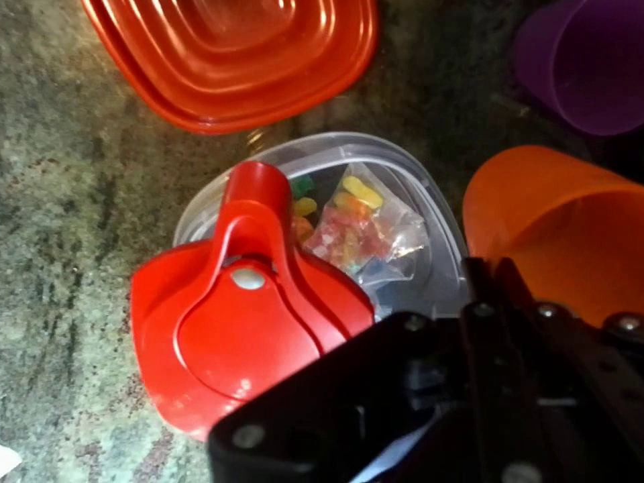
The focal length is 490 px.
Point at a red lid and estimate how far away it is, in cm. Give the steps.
Location: (232, 64)
Edge pixels: (119, 66), (366, 66)
Apparent size = 366 - 119 = 247 px
Actual size ≈ 14.2 cm
Depth = focal length · actual size / apparent size = 490 · 14.2 / 247 = 28.2 cm
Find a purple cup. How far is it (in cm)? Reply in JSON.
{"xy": [602, 49], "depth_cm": 31.1}
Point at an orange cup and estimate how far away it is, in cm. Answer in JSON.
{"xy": [598, 237], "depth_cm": 23.2}
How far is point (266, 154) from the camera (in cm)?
25.3
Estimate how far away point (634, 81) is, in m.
0.282
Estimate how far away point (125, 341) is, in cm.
37.6
